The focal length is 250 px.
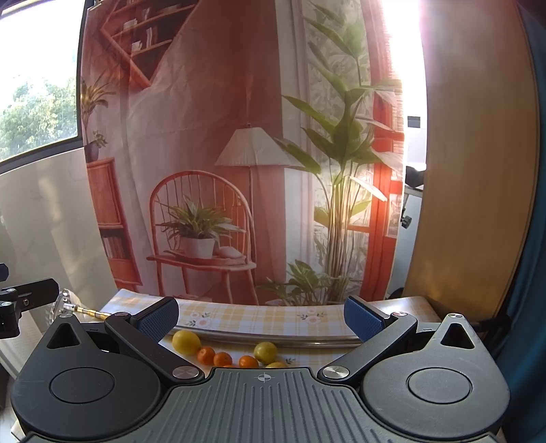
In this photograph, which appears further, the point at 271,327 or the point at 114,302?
the point at 114,302

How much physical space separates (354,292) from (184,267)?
666 mm

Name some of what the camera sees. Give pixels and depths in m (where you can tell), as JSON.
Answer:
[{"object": "yellow-green fruit", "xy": [266, 352], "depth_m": 0.455}, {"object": "wooden panel", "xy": [478, 170]}, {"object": "yellow lemon", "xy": [185, 341], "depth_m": 0.477}, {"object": "yellow checked tablecloth", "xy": [259, 315], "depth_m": 0.620}]

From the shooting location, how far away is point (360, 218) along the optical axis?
0.780 m

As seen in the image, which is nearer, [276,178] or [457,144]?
[457,144]

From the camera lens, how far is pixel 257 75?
0.660 metres

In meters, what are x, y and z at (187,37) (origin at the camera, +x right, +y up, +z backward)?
(-0.247, 0.672, -0.628)

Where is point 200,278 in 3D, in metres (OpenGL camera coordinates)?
(-0.245, -0.160, -0.998)

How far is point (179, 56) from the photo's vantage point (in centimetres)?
66.2

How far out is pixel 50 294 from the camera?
0.149 meters

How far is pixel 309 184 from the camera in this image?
2.538 feet

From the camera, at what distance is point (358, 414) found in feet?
0.137

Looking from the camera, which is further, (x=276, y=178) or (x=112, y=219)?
(x=112, y=219)

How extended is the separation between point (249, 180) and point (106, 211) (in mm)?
650

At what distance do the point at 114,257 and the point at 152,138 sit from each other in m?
0.589

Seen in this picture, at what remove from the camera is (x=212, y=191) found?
0.841 metres

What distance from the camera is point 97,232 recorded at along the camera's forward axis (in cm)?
118.8

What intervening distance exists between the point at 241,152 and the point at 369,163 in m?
0.398
